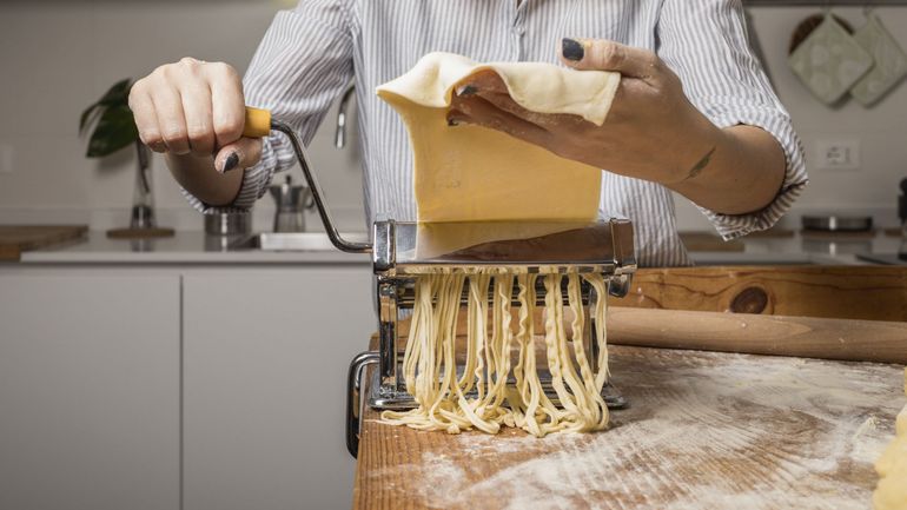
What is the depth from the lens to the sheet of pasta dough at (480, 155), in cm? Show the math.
Opposite edges: (376, 88), (617, 88)
True span across the line of sight ≈ 19.0 cm
Span in pixels = 617 − 376 = 241 px
Focal length ≈ 950 px
Distance from the camera = focal length × true span / span in pixels = 950 × 19.0 / 241 = 74.9 cm
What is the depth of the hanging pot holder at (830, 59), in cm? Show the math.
Opposite edges: (805, 37), (853, 85)
True span across the line of sight ≈ 19.3 cm
Span in pixels = √((853 − 805)² + (85 − 37)²) = 68 px
Distance from the camera = focal length × true span / span in pixels = 950 × 19.3 / 68 = 269.6 cm
